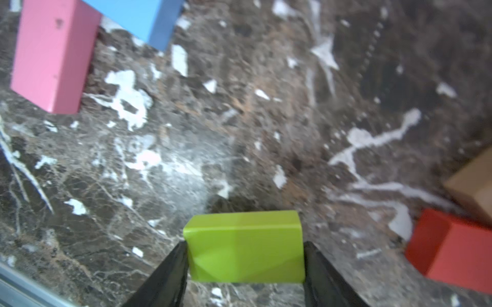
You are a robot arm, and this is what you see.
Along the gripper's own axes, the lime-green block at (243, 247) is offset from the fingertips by 1mm left, 11mm up and 5mm back.
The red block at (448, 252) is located 97mm from the end effector's fingertips.
